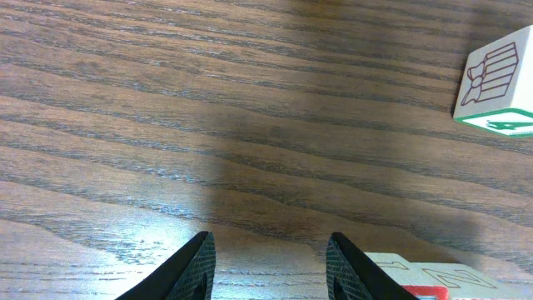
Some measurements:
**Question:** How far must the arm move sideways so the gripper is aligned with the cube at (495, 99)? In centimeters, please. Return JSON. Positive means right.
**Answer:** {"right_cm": 8.5}

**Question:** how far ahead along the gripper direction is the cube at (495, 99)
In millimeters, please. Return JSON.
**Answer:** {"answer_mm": 27}

